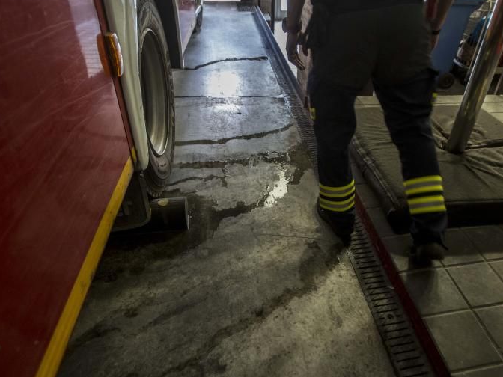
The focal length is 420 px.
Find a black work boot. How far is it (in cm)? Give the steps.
Position in the image: (338, 223)
Opposite edges: (315, 203), (351, 235)
Span in the image = √((351 - 315)² + (235 - 203)²) = 48 px
Physical span ≈ 18.0 cm
Distance = focal length · physical span / span in the image = 420 · 18.0 / 48 = 157.5 cm
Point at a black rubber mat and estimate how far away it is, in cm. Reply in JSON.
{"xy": [474, 177], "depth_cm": 166.1}
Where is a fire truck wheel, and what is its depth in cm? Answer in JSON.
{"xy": [156, 93], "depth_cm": 183.0}
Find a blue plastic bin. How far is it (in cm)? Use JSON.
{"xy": [453, 35], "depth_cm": 300.2}
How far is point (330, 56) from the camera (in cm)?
131.1
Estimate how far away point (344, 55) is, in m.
1.291
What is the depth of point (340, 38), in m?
1.278
